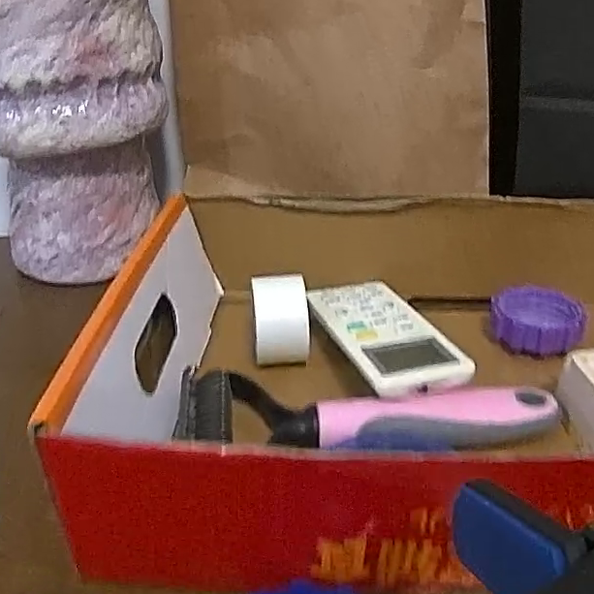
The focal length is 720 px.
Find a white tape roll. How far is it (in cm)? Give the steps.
Position in the image: (278, 297)
Edge pixels: (277, 276), (284, 364)
Size in the image = sqrt((284 - 277)^2 + (364 - 276)^2) = 88 px
True size ≈ 4.4 cm
Distance = focal length * true size / size in the image = 720 * 4.4 / 88 = 36.0 cm
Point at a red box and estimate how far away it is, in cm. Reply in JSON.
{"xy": [149, 507], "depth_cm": 22.6}
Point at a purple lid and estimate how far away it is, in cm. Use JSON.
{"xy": [531, 319], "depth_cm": 36.1}
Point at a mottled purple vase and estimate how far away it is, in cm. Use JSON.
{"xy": [63, 87], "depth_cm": 40.8}
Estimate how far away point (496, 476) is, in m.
0.20
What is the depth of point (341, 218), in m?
0.41
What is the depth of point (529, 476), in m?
0.20
